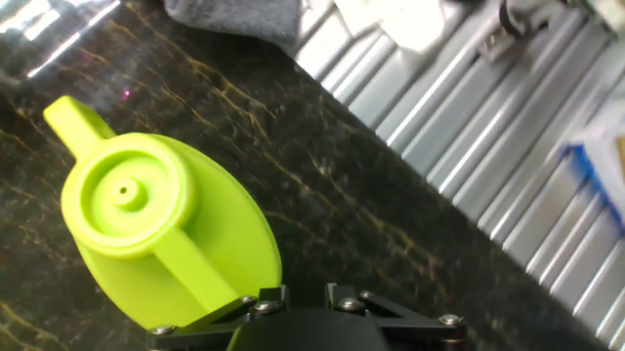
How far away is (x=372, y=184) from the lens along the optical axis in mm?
494

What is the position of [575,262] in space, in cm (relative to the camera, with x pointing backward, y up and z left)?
(-52.6, -10.8, -30.9)

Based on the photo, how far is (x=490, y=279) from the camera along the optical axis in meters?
0.502

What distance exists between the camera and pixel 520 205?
0.523 meters

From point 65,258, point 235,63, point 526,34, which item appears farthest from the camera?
point 526,34

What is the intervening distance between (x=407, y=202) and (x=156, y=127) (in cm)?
28.4

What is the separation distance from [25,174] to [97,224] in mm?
197

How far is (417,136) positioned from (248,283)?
0.286 m

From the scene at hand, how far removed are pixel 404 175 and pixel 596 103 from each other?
0.276 metres

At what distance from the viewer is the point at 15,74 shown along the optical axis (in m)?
0.445

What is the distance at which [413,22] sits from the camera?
0.523 metres

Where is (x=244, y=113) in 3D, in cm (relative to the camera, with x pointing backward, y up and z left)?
(-47.9, 6.3, 7.7)

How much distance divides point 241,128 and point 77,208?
21.1 centimetres

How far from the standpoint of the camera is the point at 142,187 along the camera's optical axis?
0.992 feet

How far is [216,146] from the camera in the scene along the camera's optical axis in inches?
18.45

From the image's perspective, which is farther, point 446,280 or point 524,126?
point 524,126

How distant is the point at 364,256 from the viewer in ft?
1.579

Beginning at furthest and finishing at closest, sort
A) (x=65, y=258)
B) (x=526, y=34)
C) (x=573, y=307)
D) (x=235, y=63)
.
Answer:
1. (x=526, y=34)
2. (x=573, y=307)
3. (x=235, y=63)
4. (x=65, y=258)

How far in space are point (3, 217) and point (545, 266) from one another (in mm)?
581

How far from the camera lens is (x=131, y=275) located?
0.995 ft

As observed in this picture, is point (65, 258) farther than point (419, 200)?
No

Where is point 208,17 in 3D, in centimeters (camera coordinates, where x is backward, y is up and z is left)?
(-41.5, 14.5, 10.0)

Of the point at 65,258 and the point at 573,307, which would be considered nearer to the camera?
the point at 65,258
